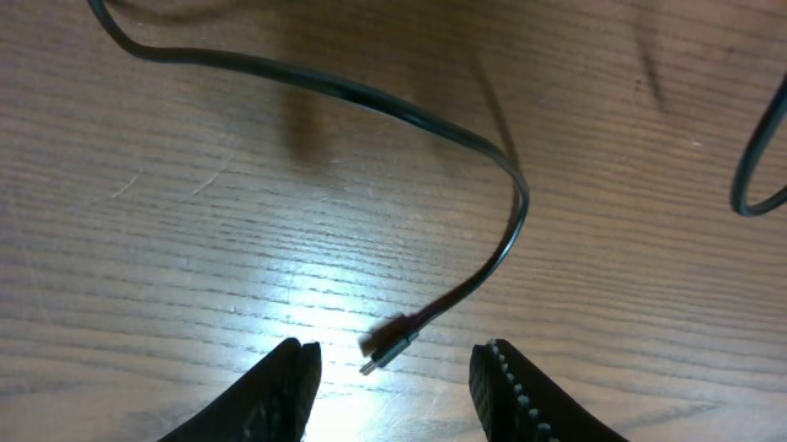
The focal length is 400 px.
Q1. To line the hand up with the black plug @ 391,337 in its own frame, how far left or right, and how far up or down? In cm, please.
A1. 0.1 to the left / 4.4 down

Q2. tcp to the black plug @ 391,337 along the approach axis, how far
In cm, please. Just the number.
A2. 5.8

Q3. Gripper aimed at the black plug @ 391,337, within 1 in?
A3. no

